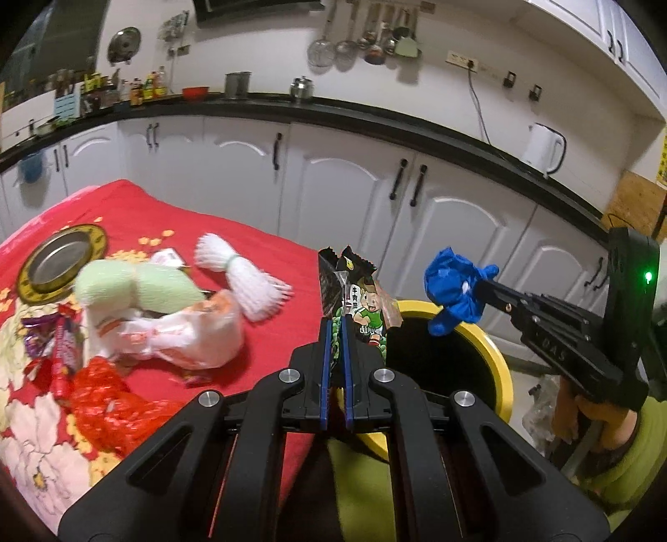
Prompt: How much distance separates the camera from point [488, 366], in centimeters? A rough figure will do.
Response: 33 cm.

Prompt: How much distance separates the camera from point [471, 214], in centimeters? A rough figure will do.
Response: 65 cm.

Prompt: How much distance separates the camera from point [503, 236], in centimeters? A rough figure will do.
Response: 64 cm.

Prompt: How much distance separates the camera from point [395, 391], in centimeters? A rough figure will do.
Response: 7 cm.

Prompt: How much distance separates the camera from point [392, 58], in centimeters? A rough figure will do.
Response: 89 cm.

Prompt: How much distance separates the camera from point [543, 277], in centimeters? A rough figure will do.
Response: 64 cm.

